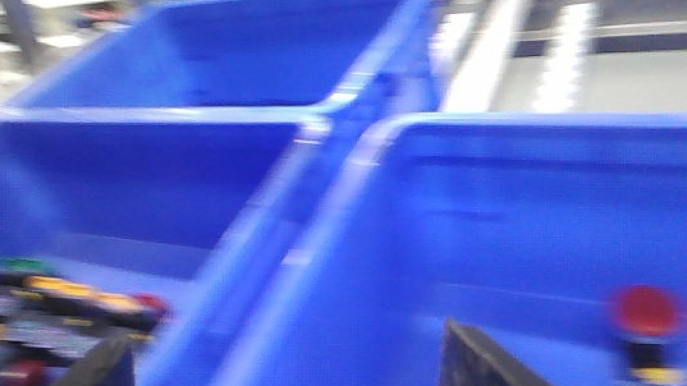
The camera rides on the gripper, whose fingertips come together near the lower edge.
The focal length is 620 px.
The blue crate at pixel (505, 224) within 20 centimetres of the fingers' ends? No.
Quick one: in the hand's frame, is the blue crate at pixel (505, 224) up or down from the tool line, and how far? 10.4 centimetres down.
